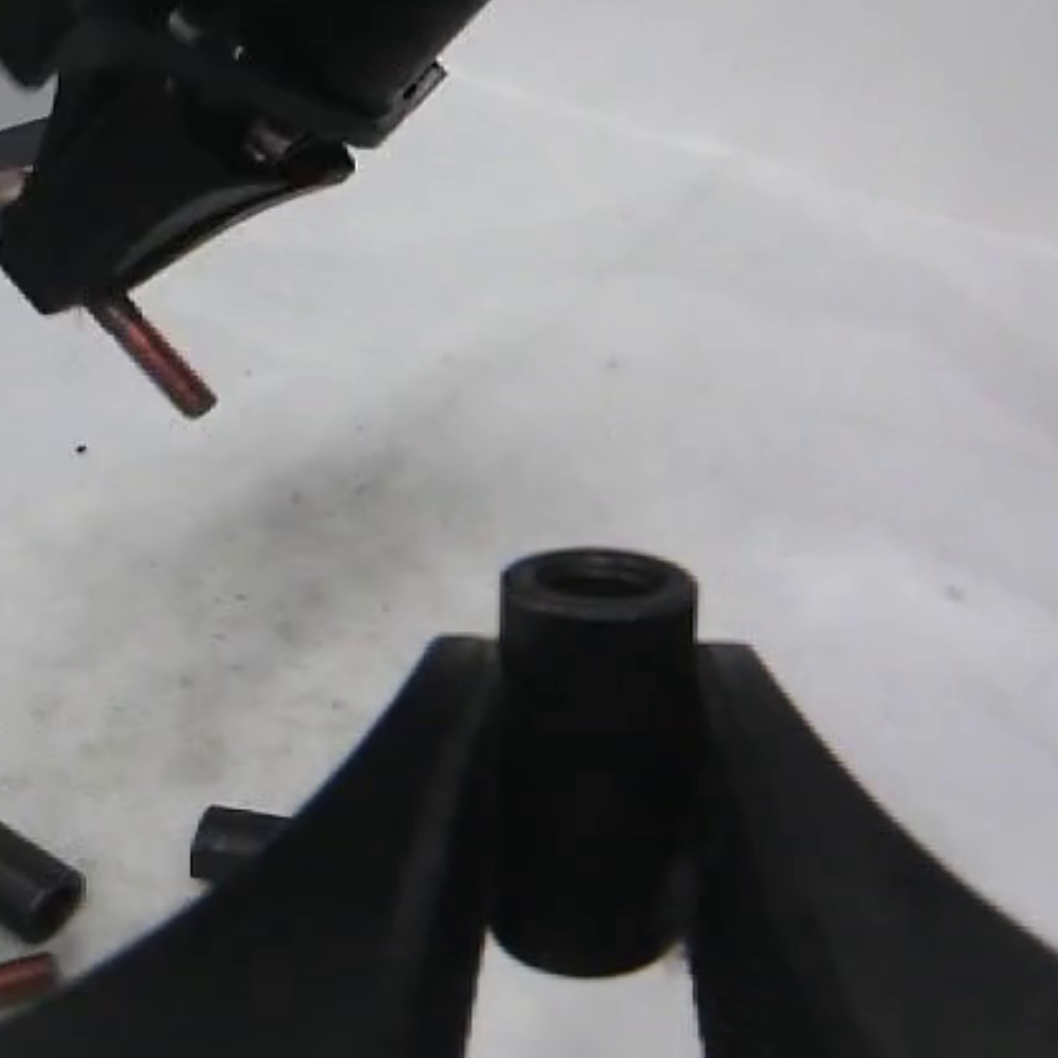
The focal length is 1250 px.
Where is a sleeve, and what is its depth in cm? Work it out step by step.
Pixel: (597, 815)
Edge pixels: (596, 975), (603, 549)
Span in the image = sqrt((603 - 596)**2 + (975 - 549)**2) = 426 px
Real span ~ 3.6 cm
Depth = focal length * real span / span in the image = 1250 * 3.6 / 426 = 10.6 cm
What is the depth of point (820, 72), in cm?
74.8
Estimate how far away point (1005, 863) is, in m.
0.343
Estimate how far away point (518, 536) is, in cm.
44.1
